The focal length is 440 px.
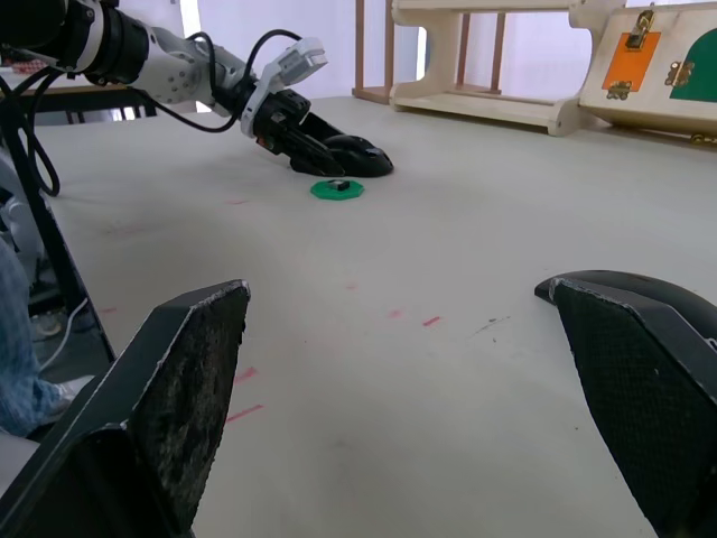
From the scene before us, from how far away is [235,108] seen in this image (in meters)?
0.454

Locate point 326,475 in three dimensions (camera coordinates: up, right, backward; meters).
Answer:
(-0.067, -0.010, -0.141)

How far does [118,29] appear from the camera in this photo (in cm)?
36.1

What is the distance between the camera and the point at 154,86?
41.0 cm

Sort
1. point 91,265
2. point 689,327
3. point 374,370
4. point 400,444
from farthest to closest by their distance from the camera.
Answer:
point 91,265 > point 374,370 > point 400,444 > point 689,327

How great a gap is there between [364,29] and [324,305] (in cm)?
82.1

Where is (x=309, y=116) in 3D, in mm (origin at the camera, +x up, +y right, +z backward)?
(155, -51, -456)

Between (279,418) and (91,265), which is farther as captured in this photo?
(91,265)

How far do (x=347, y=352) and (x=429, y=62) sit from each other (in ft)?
2.414

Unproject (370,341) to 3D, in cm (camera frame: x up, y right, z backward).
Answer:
(-3.5, 0.5, -20.7)

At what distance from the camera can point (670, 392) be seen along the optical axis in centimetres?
6.4

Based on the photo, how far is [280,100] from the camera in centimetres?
42.6

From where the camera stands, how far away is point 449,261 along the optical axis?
28.0 centimetres

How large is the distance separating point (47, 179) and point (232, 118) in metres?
0.186

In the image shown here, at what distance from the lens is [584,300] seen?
0.089 meters

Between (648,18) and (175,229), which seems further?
(648,18)

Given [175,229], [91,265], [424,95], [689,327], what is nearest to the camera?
[689,327]

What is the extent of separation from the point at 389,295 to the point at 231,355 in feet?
0.520

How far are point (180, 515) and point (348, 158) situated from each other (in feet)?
1.292

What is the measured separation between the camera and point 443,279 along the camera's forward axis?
259 millimetres

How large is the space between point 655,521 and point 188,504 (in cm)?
7.3

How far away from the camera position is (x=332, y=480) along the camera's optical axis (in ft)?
0.455

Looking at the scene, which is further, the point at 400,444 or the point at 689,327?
the point at 400,444
